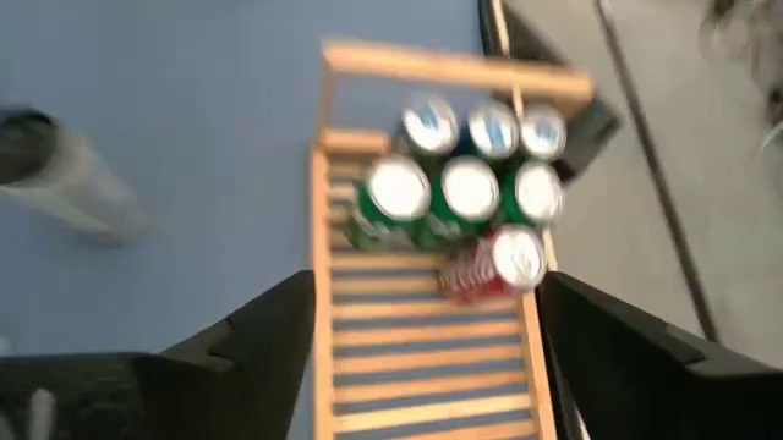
Query: How far into the scene is the green Sprite can at column 466, row 191, counting from the camera?
Result: About 34.7 cm
Query: how much left or right till im lined up with the green Sprite can at column 466, row 191
Result: 5.1 cm to the right
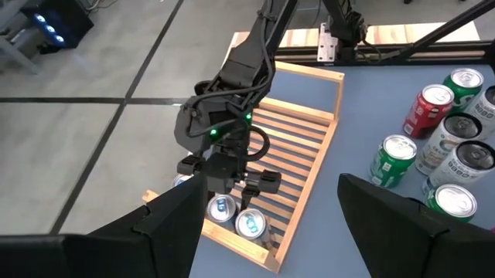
Query: How far into the scene is the silver can at column 468, row 163, counting from the camera?
Result: About 38.9 cm
Query: how much left or right till im lined up with the green can at column 392, row 162
Result: 25.2 cm to the right
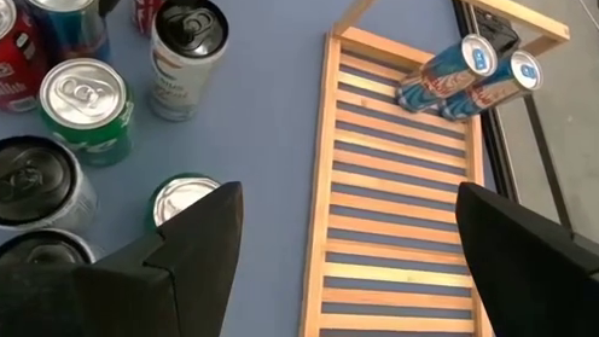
Query: How far into the scene is the blue-topped can at column 515, row 79, counting from the camera?
Result: About 46.4 cm
Query: how much left or right till im lined up with the blue-topped can at column 515, row 79
Result: 22.2 cm to the right
